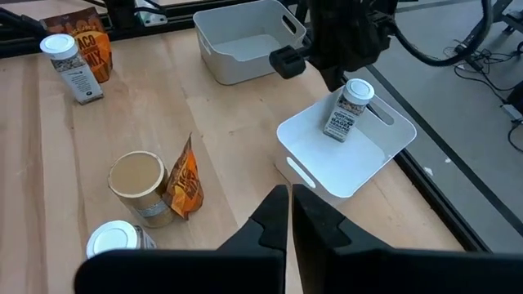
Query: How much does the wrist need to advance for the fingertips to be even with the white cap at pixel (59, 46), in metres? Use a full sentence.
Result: For the fingertips to be even with the white cap at pixel (59, 46), the arm must advance 0.314 metres.
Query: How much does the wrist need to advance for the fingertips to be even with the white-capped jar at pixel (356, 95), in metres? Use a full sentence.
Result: For the fingertips to be even with the white-capped jar at pixel (356, 95), the arm must advance 0.298 metres.
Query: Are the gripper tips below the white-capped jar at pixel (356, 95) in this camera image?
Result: Yes.
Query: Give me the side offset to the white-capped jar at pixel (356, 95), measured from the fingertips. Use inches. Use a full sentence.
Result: The lateral move that lines the hand up with the white-capped jar at pixel (356, 95) is 5.0 inches right.
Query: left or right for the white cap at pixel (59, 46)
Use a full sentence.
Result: Compared with the jaws, the white cap at pixel (59, 46) is off to the left.
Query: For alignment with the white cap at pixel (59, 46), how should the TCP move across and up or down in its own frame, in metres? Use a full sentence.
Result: To center the white cap at pixel (59, 46) on the tool axis, the gripper moves 0.308 metres left and 0.062 metres up.
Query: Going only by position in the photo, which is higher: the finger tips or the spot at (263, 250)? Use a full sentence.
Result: In the photo, the finger tips appear higher than the spot at (263, 250).
